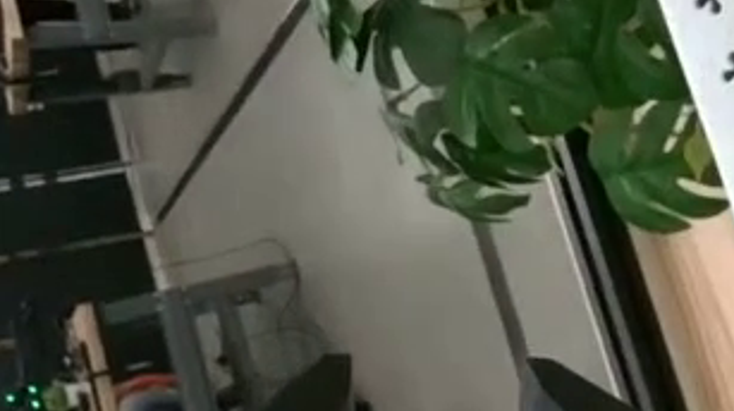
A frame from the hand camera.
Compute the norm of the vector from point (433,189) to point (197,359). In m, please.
2.51
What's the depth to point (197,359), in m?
2.72
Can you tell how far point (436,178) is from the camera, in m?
0.34
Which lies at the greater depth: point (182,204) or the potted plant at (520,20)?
point (182,204)
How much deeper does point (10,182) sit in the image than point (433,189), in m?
3.55
